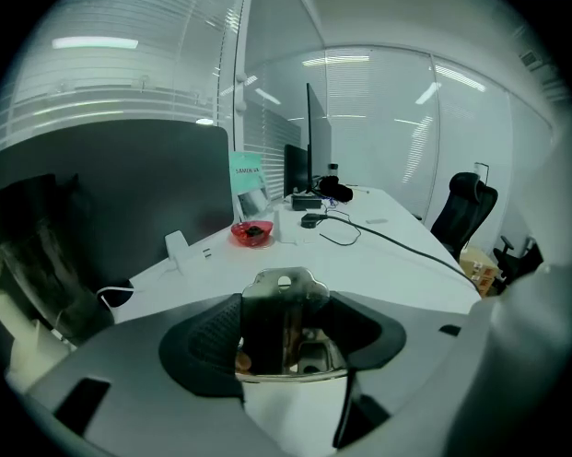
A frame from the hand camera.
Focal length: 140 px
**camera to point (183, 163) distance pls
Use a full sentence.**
The camera is separated from point (183, 163) by 0.198m.

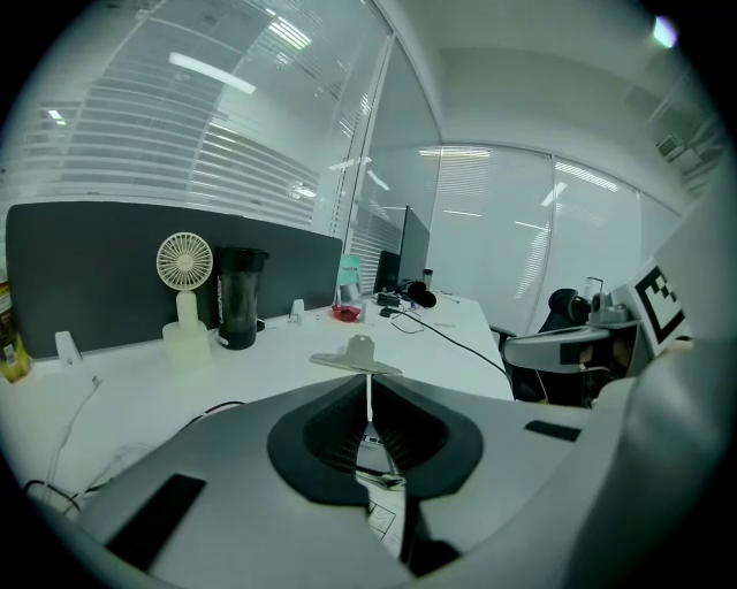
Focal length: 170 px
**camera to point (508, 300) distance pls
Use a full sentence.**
The camera is separated from point (508, 300) by 1.359m.

